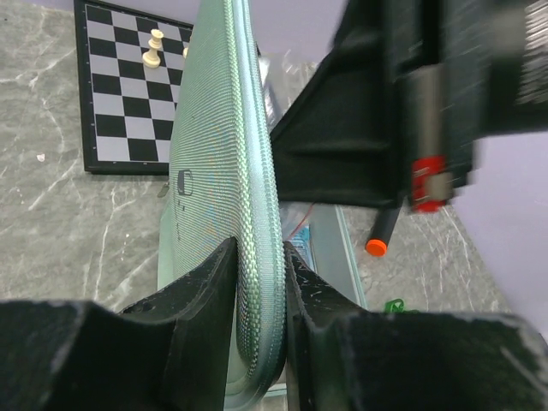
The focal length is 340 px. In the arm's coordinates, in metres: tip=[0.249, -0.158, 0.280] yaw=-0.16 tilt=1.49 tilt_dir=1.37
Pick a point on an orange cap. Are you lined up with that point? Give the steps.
Orange cap: at (375, 247)
Where the gripper would land if lowered vertically: (145, 350)
Offset right in the picture ~ 0.323 m
Offset up in the picture ~ 0.189 m
Picture right, in the arm's axes = (cos(yaw), sin(yaw)) = (cos(-0.16), sin(-0.16)) = (0.987, -0.159)
Picture up, in the arm's axes = (-sin(yaw), cos(yaw)) = (0.159, 0.987)
Move = offset right * picture right + offset up * picture up = 0.323 * (0.987, -0.159) + 0.189 * (0.159, 0.987) = (0.349, 0.135) m
Goal = tip + move = (0.249, -0.158) + (0.349, 0.135) = (0.598, -0.023) m
Distance to move = sqrt(0.349**2 + 0.135**2) = 0.374 m
Lined up (within 0.02 m)? 0.374 >= 0.02, so no
